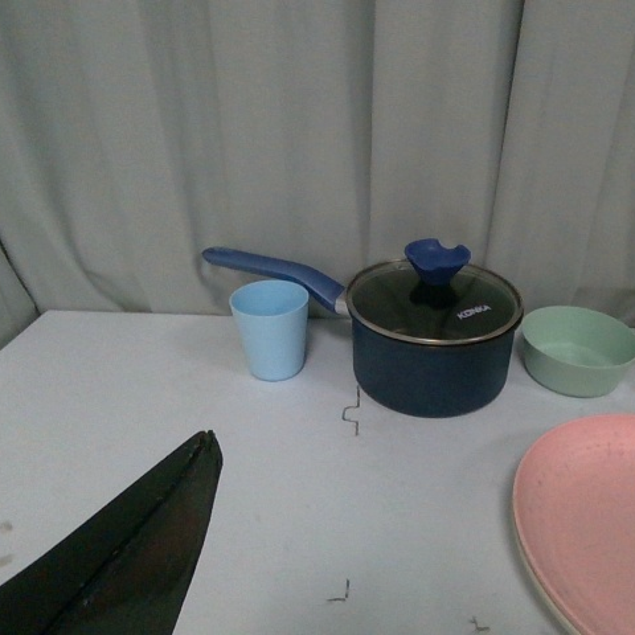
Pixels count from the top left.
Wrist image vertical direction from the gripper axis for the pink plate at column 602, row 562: Down.
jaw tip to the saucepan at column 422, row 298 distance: 16.1 inches.
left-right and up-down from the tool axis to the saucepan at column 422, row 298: Right 1.4 inches, down 6.3 inches.
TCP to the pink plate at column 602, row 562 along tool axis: 6.0 inches.
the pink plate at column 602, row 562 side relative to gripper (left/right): Right.
